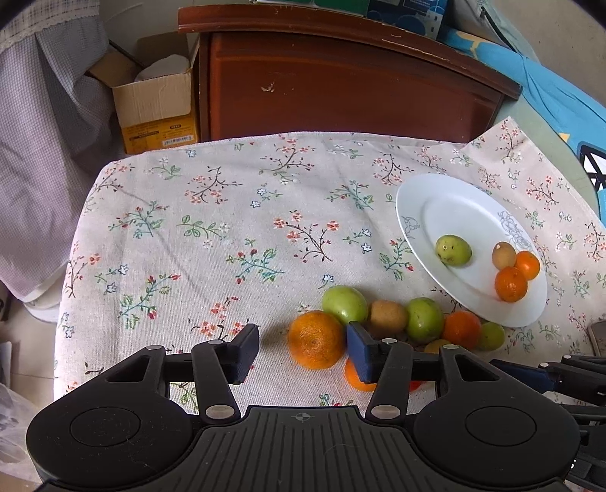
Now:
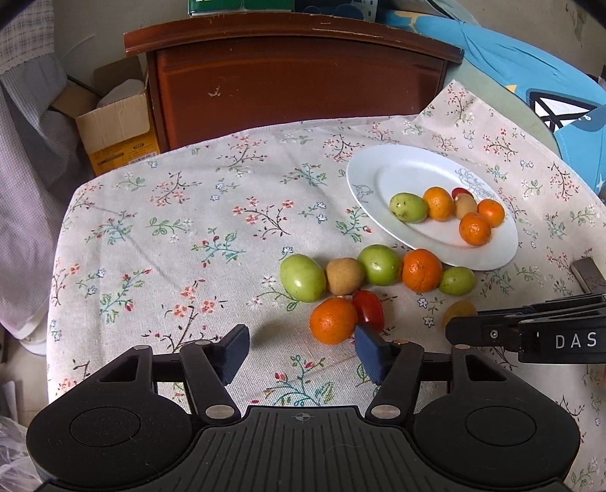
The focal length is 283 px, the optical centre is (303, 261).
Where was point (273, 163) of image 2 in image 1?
[320, 175]
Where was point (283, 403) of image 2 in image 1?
hidden
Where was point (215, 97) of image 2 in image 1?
[268, 93]
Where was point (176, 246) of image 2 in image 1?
[209, 253]
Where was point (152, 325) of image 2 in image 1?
[176, 340]
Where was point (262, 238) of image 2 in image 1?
[302, 260]
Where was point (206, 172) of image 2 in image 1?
[249, 173]
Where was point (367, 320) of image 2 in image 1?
hidden
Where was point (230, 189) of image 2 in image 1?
[272, 197]
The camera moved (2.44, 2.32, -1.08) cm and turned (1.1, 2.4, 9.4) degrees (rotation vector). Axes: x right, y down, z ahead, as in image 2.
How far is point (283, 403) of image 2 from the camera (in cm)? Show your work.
Same point in image 1: hidden, so can't triangulate
Estimated depth ≈ 14.6 cm
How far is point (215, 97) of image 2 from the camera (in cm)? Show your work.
Same point in image 1: (268, 93)
Lens distortion: too large to triangulate
Estimated depth ≈ 28.4 cm
